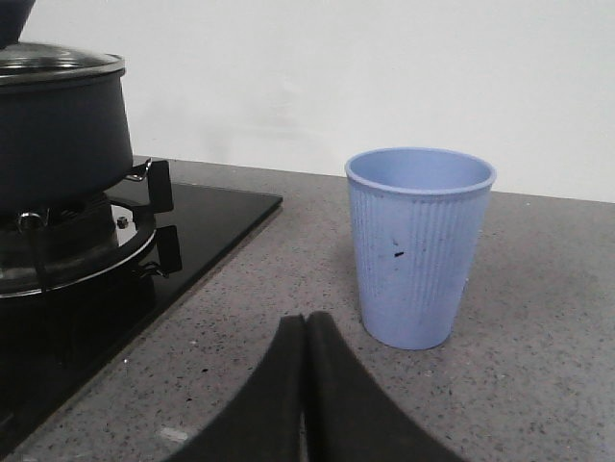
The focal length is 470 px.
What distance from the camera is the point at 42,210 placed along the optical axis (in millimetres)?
333

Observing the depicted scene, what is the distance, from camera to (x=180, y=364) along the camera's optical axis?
279mm

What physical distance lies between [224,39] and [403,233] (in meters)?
0.426

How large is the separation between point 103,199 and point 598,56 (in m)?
0.485

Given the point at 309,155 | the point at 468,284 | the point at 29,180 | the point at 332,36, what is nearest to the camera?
the point at 29,180

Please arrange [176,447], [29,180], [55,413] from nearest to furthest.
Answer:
[176,447] → [55,413] → [29,180]

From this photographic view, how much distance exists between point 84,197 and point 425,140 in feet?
1.189

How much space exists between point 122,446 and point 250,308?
0.124m

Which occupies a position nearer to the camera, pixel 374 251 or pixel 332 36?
pixel 374 251

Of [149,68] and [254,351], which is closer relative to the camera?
[254,351]

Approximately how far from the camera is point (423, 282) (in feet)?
0.820

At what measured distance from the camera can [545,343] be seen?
0.961 ft

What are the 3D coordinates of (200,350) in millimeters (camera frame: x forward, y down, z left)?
(290, 80, 68)

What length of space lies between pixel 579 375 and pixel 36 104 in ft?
1.209

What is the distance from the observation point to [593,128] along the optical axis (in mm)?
488

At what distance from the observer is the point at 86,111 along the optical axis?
0.334 metres

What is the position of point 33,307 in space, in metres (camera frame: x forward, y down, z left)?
(0.327, 0.060, 0.191)

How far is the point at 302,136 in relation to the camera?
0.588 meters

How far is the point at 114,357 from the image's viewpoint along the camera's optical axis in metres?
0.286

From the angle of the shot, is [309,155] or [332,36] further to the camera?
[309,155]

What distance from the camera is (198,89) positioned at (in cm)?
60.2

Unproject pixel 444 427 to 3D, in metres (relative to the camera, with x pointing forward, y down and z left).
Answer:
(0.234, 0.102, -0.066)

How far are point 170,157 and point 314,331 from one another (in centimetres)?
60.6
